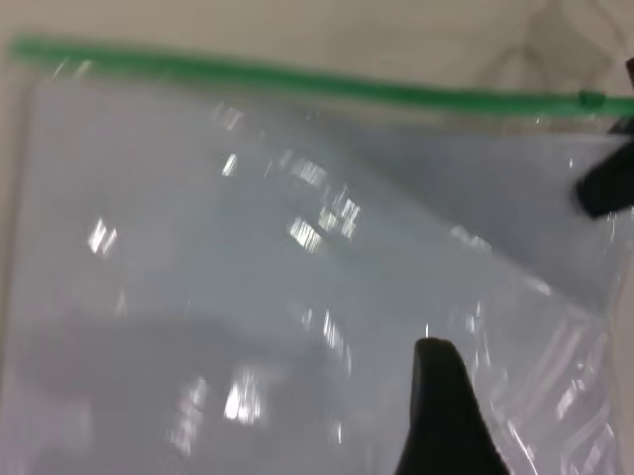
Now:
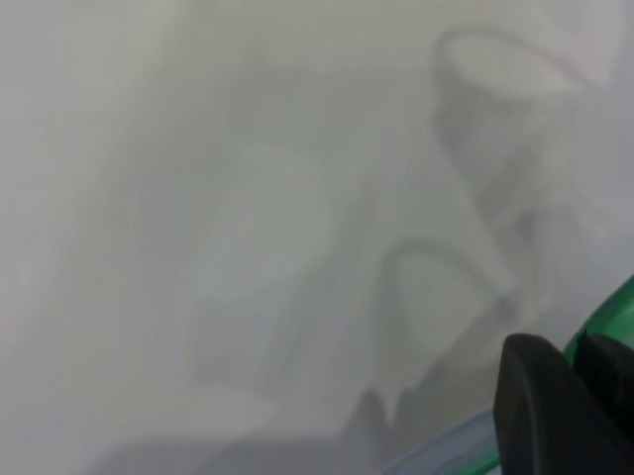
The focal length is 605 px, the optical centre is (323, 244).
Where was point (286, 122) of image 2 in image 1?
[352, 25]
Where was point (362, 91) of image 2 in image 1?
[409, 27]
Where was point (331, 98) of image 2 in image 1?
[387, 22]
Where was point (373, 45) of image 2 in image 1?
[430, 0]
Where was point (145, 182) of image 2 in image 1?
[250, 23]
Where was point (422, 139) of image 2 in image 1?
[433, 74]
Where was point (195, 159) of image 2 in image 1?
[286, 23]
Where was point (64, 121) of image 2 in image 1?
out of view
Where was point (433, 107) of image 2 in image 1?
[449, 58]
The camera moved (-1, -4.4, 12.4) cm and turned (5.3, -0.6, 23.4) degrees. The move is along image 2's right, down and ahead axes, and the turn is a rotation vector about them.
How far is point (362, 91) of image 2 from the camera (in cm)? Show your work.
Match in image 1: (409, 27)
Lens distortion: small
Without the rotation = (409, 27) rotated by (-5.3, 0.6, -23.4) degrees = (333, 70)
Disparity in x = 333 - 362 = -29 px
Pixels from centre = 333 - 323 = 10 px
Depth = (focal length * move right - pixels from centre * move ahead) / disparity = (605 * (-1) - 10 * 12.4) / (-29) = (-605 - 124) / (-29) = -729 / (-29) = 25.1 cm
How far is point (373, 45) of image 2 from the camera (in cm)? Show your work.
Match in image 1: (430, 0)
Lens distortion: small
Without the rotation = (430, 0) rotated by (-5.3, 0.6, -23.4) degrees = (341, 39)
Disparity in x = 341 - 373 = -32 px
Pixels from centre = 341 - 323 = 18 px
Depth = (focal length * move right - pixels from centre * move ahead) / disparity = (605 * (-1) - 18 * 12.4) / (-32) = (-605 - 223.2) / (-32) = -828.2 / (-32) = 25.9 cm
